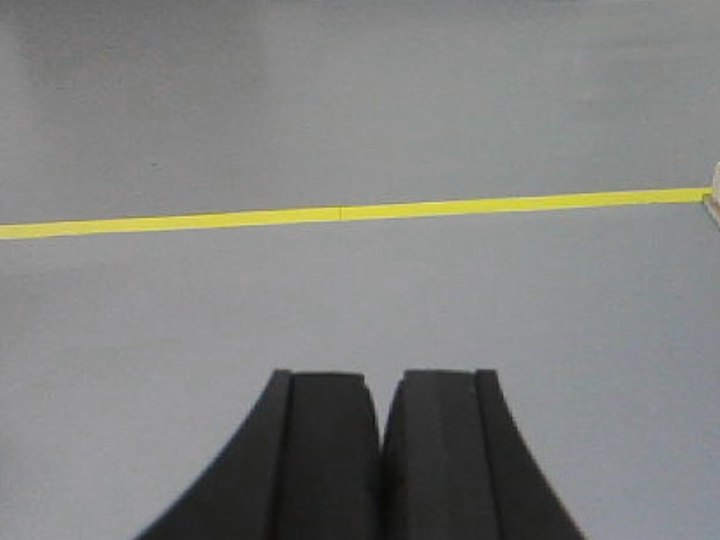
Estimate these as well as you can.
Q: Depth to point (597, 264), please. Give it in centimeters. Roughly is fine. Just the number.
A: 162
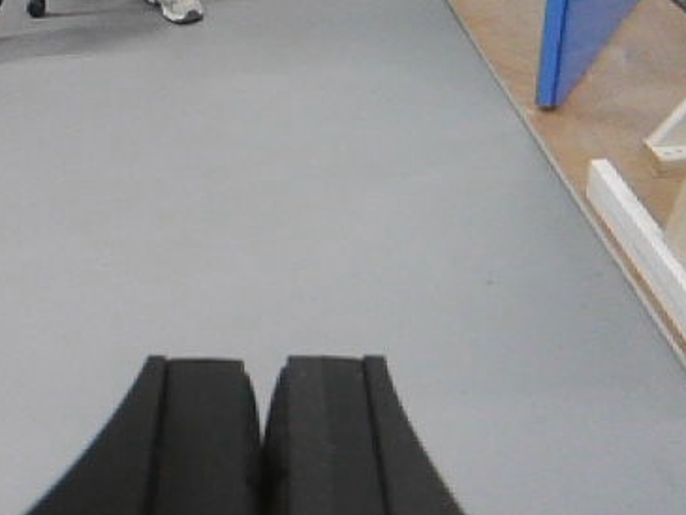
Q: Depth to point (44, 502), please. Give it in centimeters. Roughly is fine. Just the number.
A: 11
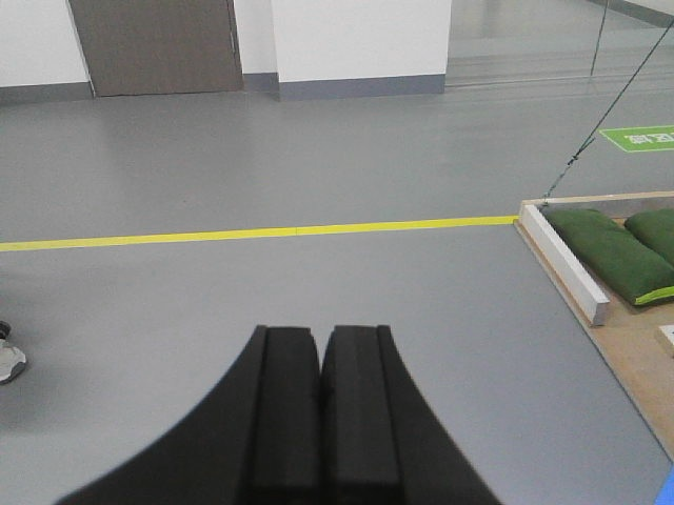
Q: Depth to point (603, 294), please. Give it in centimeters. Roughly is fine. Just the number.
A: 132
